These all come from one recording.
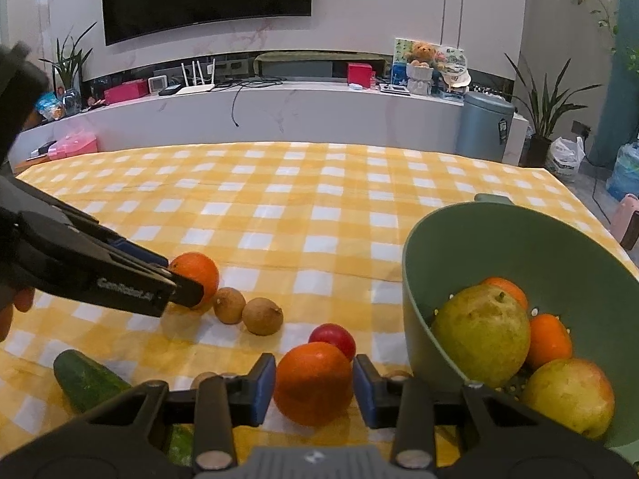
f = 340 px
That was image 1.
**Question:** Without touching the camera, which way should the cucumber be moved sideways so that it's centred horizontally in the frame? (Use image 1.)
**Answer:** right

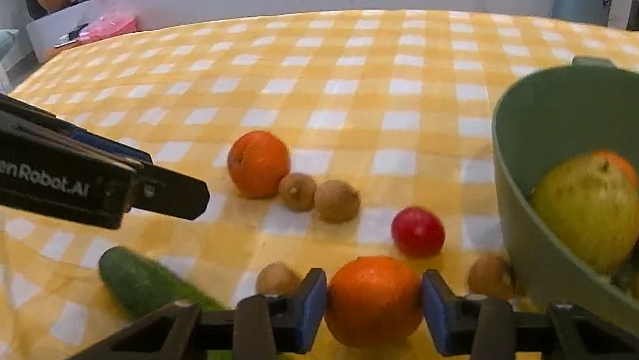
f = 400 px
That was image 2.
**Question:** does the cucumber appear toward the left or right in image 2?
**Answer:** left

